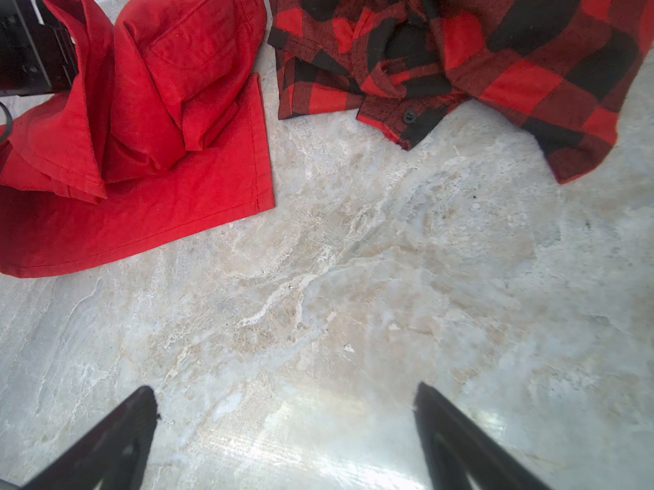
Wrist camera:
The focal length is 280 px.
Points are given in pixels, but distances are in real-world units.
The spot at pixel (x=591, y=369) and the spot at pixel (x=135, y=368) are 15.8 inches apart.
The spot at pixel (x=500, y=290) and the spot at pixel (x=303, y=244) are 6.7 inches apart.
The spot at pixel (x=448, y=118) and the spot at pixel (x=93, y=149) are 13.3 inches apart.
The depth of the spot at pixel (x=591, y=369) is 8.8 inches.
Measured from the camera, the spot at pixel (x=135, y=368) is 10.9 inches away.
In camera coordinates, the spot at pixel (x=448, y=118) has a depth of 11.2 inches.
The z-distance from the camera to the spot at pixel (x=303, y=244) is 11.0 inches.
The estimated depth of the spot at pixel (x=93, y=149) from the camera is 9.0 inches.
